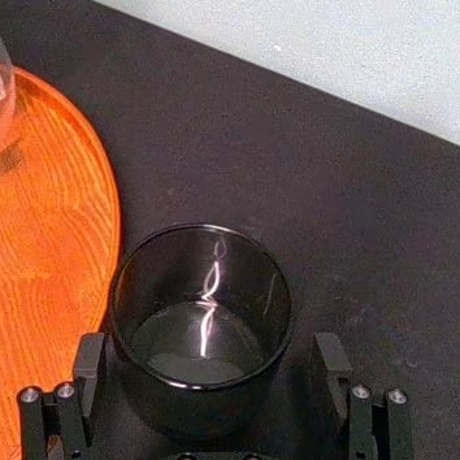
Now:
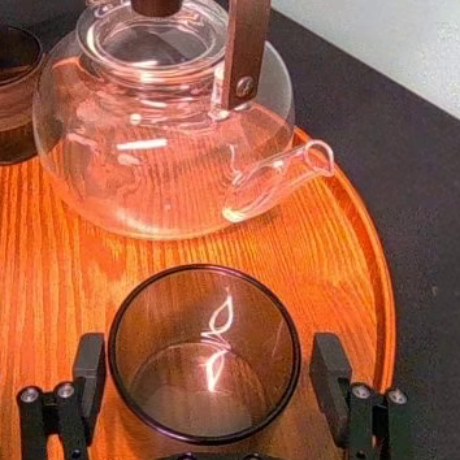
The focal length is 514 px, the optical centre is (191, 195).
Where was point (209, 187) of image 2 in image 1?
out of view
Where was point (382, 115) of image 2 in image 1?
[125, 49]
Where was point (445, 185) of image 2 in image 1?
[181, 99]
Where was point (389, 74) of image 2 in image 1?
[132, 12]
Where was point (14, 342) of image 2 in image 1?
out of view
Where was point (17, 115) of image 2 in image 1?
out of view
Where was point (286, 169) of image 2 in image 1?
out of view
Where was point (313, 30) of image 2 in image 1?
out of view
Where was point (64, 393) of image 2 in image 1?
on the gripper
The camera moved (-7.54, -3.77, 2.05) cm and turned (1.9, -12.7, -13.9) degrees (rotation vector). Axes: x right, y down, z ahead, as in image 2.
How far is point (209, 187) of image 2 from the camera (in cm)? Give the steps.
Same point in image 1: out of view, so can't triangulate
Depth ≈ 24.6 cm
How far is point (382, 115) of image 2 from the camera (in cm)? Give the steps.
Same point in image 1: (125, 49)
Lens distortion: small
With the camera's turn undone = (125, 49) rotated by (-1.9, 12.7, 13.9) degrees = (273, 69)
Shift in x = 273 - 382 = -109 px
Pixels from centre = 273 - 191 = 82 px
Depth = (focal length · move right - pixels from centre · move ahead) / shift = (514 · (-7.54) - 82 · 2.05) / (-109) = (-3875.56 - 168.1) / (-109) = -4043.66 / (-109) = 37.1 cm
